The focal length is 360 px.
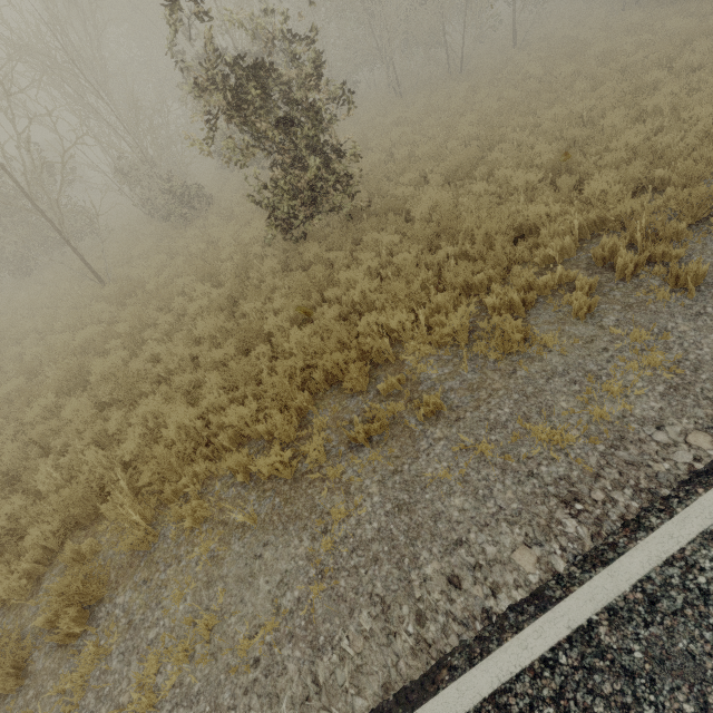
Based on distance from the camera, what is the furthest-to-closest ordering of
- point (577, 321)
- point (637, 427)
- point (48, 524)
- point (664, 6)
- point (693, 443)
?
1. point (664, 6)
2. point (48, 524)
3. point (577, 321)
4. point (637, 427)
5. point (693, 443)

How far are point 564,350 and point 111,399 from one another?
830 cm

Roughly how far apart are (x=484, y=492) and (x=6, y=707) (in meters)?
5.25

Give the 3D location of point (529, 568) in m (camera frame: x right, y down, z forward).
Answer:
(1.48, 1.81, 3.04)

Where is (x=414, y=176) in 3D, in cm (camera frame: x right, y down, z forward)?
(164, -505, 1002)

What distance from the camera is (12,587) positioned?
4.46 metres

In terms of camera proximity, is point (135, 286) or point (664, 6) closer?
point (135, 286)

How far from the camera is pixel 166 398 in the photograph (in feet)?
20.8

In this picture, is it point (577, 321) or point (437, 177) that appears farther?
point (437, 177)

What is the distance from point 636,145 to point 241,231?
1068 cm

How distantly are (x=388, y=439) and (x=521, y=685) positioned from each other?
8.07 feet

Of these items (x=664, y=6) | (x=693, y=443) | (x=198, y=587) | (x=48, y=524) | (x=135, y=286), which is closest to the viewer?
(x=693, y=443)

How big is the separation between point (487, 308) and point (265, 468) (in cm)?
405

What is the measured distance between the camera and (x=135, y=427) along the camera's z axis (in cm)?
597

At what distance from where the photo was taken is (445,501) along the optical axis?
369 centimetres

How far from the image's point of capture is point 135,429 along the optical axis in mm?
5621

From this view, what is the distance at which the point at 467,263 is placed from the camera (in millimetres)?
6578

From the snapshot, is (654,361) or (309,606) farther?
(654,361)

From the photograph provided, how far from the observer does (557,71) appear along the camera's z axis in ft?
41.6

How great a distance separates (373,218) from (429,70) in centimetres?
1933

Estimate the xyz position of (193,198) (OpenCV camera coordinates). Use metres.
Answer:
(-7.26, -7.01, 15.86)

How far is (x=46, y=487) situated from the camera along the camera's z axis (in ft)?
18.7

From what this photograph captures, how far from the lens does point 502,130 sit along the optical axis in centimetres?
998
